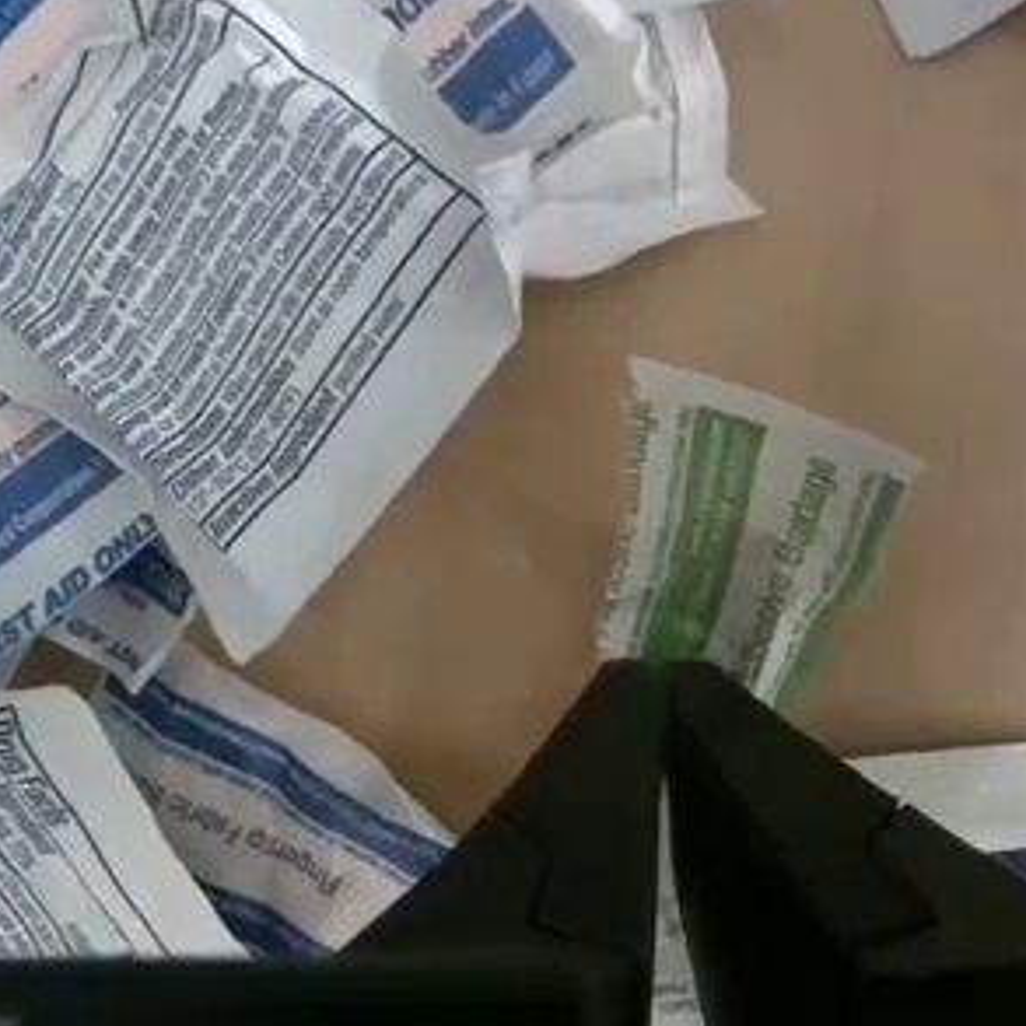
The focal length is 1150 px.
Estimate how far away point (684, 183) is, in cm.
10.2
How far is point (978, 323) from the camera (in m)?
0.104
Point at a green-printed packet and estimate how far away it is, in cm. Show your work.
Pixel: (758, 537)
Edges: (622, 507), (870, 580)
Size in the image = √((870 - 622)² + (580 - 507)²) = 259 px
True size ≈ 2.4 cm
Depth = focal length × true size / size in the image = 1150 × 2.4 / 259 = 10.7 cm
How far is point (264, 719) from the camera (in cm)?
11.1
